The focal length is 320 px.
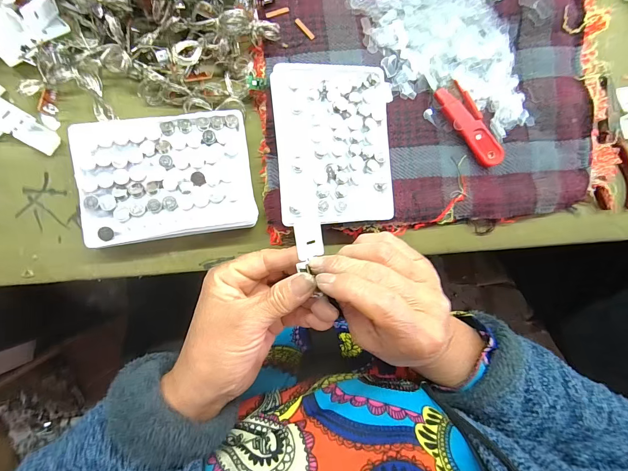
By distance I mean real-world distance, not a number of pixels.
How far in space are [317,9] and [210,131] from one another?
0.15 m

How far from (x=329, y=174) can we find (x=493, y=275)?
0.88 metres

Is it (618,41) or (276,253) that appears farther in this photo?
(618,41)

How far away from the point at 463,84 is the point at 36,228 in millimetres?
384

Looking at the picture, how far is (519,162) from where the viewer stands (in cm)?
31.4

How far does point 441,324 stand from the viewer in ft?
0.65

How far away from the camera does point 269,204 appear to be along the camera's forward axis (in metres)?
0.27

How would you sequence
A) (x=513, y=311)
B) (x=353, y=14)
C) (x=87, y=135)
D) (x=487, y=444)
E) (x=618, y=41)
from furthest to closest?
(x=513, y=311) > (x=618, y=41) > (x=353, y=14) > (x=87, y=135) > (x=487, y=444)

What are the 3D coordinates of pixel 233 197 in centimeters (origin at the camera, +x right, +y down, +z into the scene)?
(-6.4, -3.1, 25.1)

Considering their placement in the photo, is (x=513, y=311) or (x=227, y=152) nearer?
(x=227, y=152)

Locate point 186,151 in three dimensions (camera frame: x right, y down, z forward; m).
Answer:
(-0.102, -0.067, 0.250)

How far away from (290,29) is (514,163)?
241mm

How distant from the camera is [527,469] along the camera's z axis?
193 mm

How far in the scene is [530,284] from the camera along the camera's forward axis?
73.6cm

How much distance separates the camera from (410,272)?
0.696ft

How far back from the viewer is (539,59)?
31.7cm

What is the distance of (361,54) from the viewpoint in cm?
28.9

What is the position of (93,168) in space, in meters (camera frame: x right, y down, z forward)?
(-0.166, -0.051, 0.235)

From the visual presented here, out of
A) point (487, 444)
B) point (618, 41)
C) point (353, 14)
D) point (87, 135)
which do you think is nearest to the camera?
point (487, 444)

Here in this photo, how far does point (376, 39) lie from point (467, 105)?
10.2cm

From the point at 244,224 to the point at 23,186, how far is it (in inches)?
6.90

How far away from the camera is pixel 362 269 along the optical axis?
20.0 cm

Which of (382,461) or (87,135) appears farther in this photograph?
(87,135)
